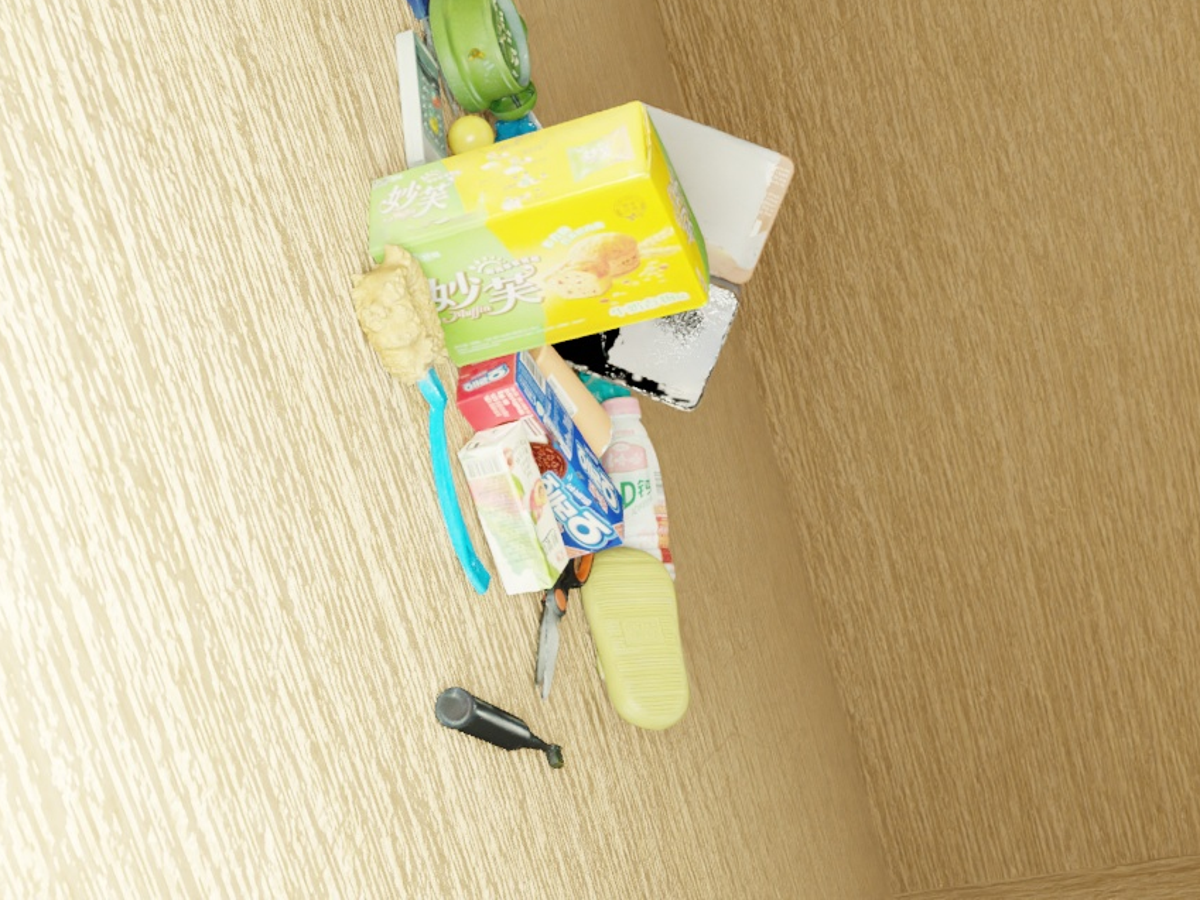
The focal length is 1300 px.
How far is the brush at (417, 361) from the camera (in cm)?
88.9
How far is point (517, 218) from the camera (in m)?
0.902
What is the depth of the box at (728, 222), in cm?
125.4
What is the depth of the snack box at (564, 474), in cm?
106.2
